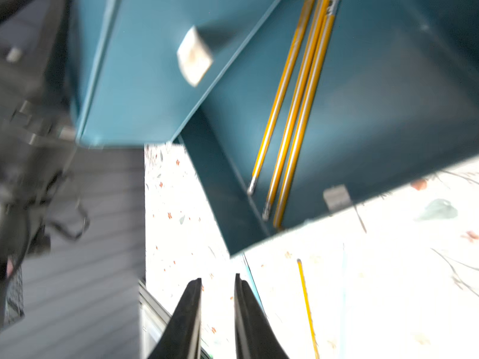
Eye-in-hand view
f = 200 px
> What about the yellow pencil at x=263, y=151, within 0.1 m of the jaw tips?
no
